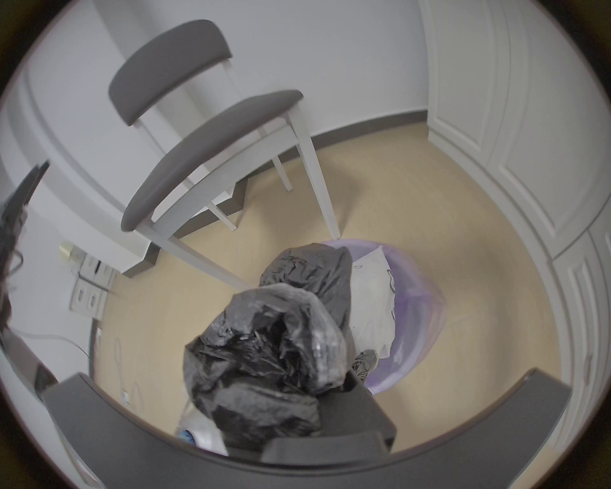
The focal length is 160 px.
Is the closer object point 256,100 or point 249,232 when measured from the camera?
point 256,100

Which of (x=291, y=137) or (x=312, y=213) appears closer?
(x=291, y=137)

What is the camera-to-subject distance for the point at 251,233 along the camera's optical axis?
0.704 m

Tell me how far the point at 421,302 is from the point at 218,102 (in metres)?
1.041

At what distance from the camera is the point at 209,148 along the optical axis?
7.51 inches

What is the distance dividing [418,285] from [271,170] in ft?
3.181

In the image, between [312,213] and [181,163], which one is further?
[312,213]

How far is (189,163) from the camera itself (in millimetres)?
188

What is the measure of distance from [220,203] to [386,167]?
31.78 inches

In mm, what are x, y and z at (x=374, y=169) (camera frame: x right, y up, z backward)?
(308, 331, -660)

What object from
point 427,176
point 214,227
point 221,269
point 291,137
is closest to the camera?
point 291,137

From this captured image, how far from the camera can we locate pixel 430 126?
581 mm

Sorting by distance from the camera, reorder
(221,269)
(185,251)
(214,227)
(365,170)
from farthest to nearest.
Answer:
(214,227)
(365,170)
(221,269)
(185,251)

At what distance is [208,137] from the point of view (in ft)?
0.653

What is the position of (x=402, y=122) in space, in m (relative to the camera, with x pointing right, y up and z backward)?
(0.588, 0.741, -0.767)

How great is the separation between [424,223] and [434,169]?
0.315m

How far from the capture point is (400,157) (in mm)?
653

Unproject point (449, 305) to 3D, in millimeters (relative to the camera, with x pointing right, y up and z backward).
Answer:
(381, -160, -331)

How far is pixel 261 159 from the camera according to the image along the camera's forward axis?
0.858ft

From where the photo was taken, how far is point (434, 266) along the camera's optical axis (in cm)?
39.4

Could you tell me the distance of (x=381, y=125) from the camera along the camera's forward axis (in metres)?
0.789

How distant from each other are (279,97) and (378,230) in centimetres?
45.6

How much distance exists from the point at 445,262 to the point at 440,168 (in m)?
0.452
